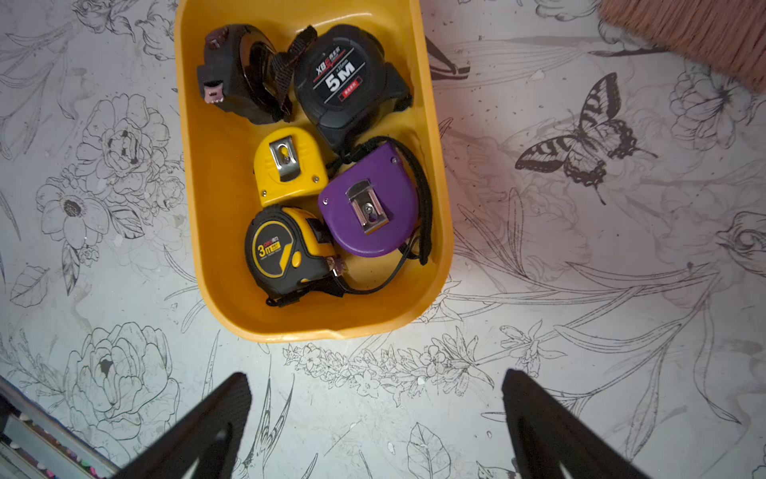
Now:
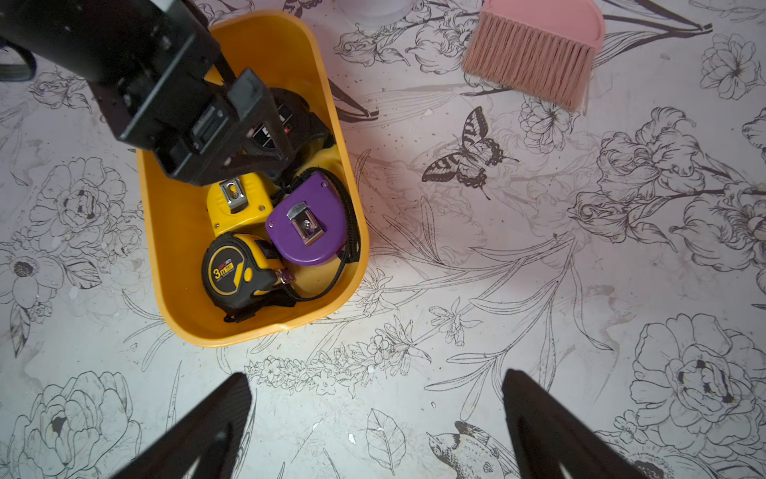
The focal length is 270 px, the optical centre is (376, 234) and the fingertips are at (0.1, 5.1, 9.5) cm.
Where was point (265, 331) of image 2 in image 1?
[312, 334]
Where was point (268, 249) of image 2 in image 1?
[320, 231]
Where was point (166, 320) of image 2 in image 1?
[204, 294]
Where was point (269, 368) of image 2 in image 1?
[309, 356]
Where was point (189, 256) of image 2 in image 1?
[232, 224]
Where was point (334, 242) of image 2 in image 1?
[399, 234]
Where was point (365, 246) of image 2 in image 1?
[448, 251]
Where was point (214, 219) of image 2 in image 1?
[261, 185]
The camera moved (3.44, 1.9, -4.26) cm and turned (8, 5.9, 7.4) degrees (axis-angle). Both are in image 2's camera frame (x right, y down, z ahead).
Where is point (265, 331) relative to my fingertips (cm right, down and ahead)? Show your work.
In image 1: (312, 334)
Lens distortion: small
Without the rotation = (312, 334) rotated by (-8, -5.9, -7.4) degrees = (294, 394)
Parallax in y = 394 - 331 = 63 px
Pixels from centre = 394 - 234 = 160 px
Depth = (focal length · move down - pixels from centre · move ahead) / parallax = (270 · 1.9 - 160 · (-4.26)) / 63 = (513 - (-681.6)) / 63 = 1194.6 / 63 = 19.0 cm
Right of the camera ≈ -7.8 cm
Down from the camera ≈ 6.4 cm
Offset = (right, down, depth) - fingertips = (-7.8, 6.4, 19.0) - (0.1, 5.1, 9.5) = (-7.9, 1.3, 9.5) cm
Would closing now pinch that exact spot? no
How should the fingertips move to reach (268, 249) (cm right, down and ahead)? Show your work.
In image 1: (320, 231)
Lens distortion: small
Without the rotation = (320, 231) rotated by (-8, -5.9, -7.4) degrees = (292, 279)
Parallax in y = 279 - 249 = 30 px
Pixels from centre = 279 - 234 = 45 px
Depth = (focal length · move down - pixels from centre · move ahead) / parallax = (270 · 1.9 - 45 · (-4.26)) / 30 = (513 - (-191.7)) / 30 = 704.7 / 30 = 23.5 cm
Right of the camera = (x - centre x) · depth / focal length = (268 - 376) · 23.5 / 270 = -9.4 cm
Down from the camera = (y - centre y) · depth / focal length = (249 - 234) · 23.5 / 270 = 1.3 cm
Offset = (right, down, depth) - fingertips = (-9.4, 1.3, 23.5) - (0.1, 5.1, 9.5) = (-9.5, -3.8, 14.0) cm
Would closing now pinch that exact spot? no
